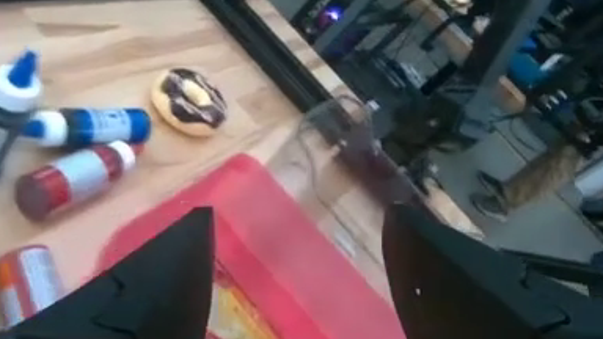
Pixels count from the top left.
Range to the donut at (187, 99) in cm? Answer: It's about 52.9 cm away.
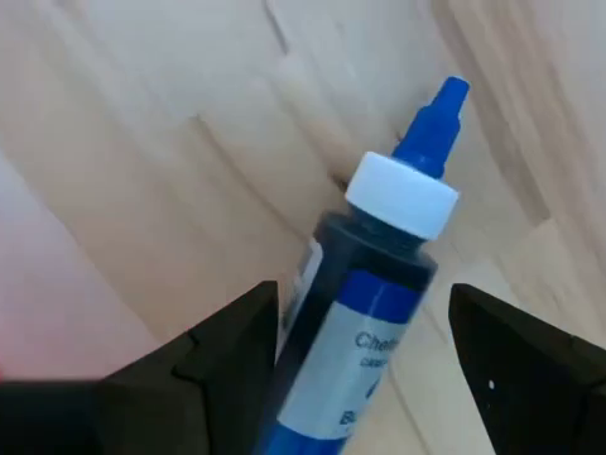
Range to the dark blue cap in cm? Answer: It's about 9.7 cm away.
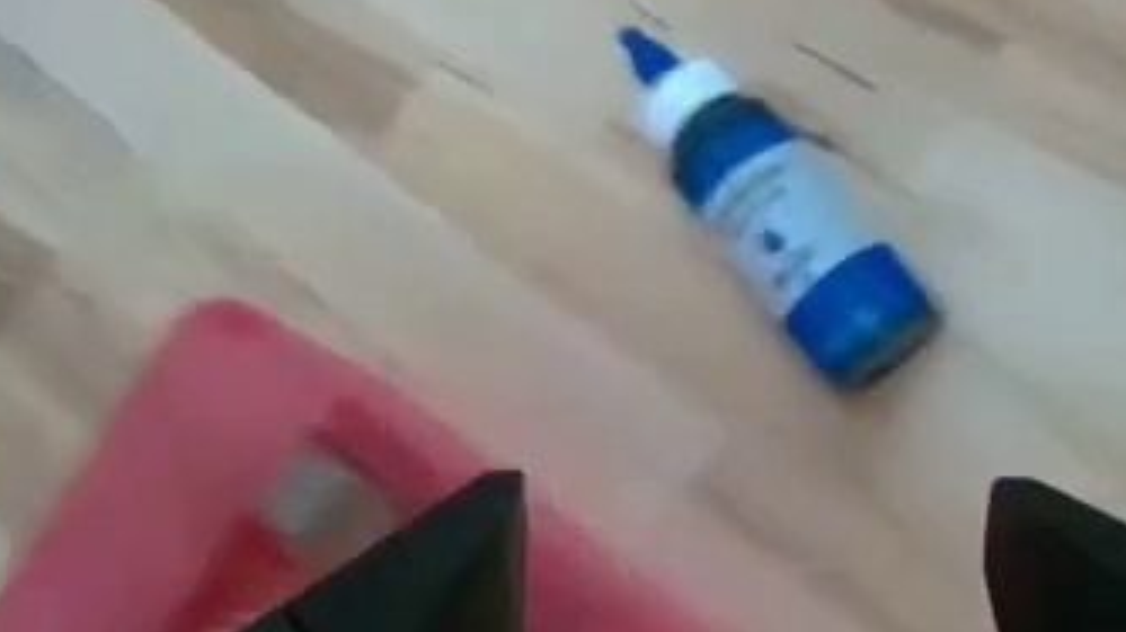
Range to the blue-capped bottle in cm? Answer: It's about 27.0 cm away.
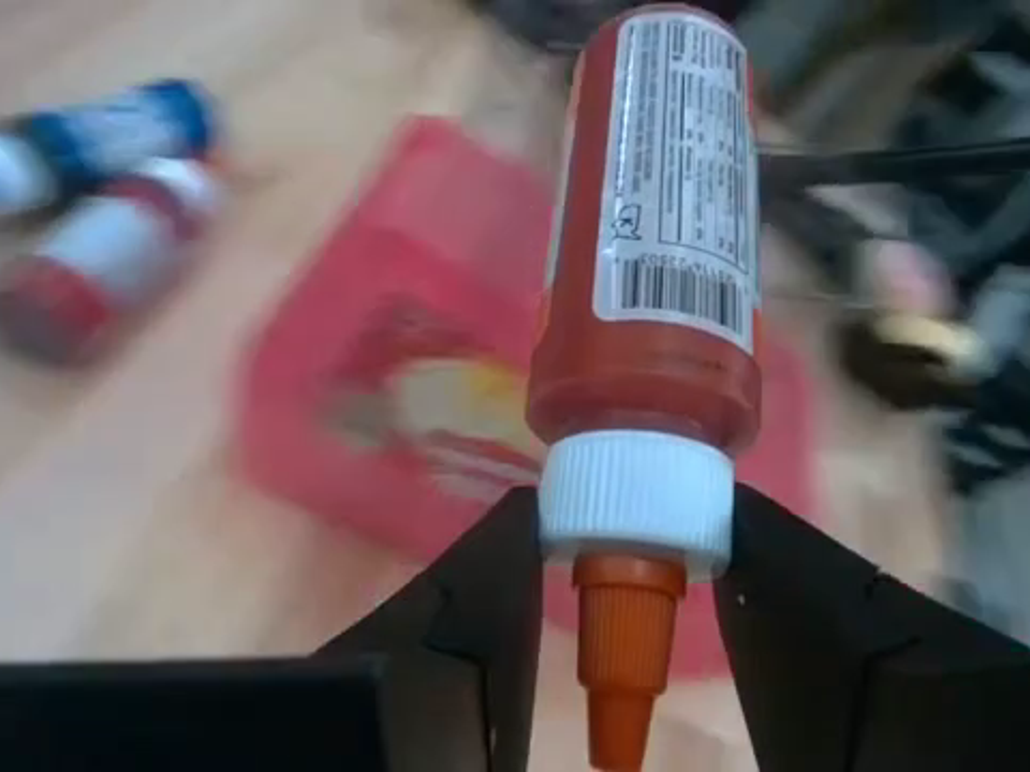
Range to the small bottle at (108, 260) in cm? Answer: It's about 24.7 cm away.
